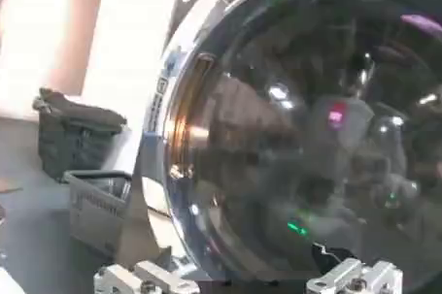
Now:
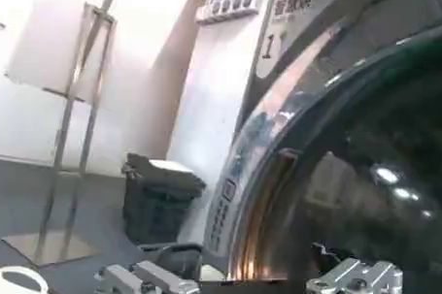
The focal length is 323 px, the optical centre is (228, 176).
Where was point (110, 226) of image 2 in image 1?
[25, 165]
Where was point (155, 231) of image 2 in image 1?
[76, 166]
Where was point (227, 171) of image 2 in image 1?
[158, 72]
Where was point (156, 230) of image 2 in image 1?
[77, 165]
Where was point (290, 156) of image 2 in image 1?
[208, 59]
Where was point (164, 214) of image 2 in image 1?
[86, 150]
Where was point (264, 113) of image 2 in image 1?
[186, 25]
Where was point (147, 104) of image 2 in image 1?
[53, 37]
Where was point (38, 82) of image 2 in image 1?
out of view
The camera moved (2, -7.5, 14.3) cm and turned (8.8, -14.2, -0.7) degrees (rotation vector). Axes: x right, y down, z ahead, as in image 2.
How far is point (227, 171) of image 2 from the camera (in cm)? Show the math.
In image 1: (158, 72)
Lens distortion: small
With the camera's turn undone = (158, 72) rotated by (-8.8, 14.2, 0.7) degrees = (241, 126)
Parallax in y = 126 - 171 = -45 px
Pixels from centre = 126 - 176 = -50 px
Depth = (focal length * move down - pixels from centre * move ahead) / parallax = (323 * (-7.5) - (-50) * 14.3) / (-45) = (-2422.5 - (-715)) / (-45) = -1707.5 / (-45) = 37.9 cm
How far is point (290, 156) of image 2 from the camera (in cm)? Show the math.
In image 1: (208, 59)
Lens distortion: small
With the camera's turn undone = (208, 59) rotated by (-8.8, 14.2, 0.7) degrees = (289, 112)
Parallax in y = 112 - 156 = -44 px
Pixels from centre = 112 - 176 = -64 px
Depth = (focal length * move down - pixels from centre * move ahead) / parallax = (323 * (-7.5) - (-64) * 14.3) / (-44) = (-2422.5 - (-915.2)) / (-44) = -1507.3 / (-44) = 34.3 cm
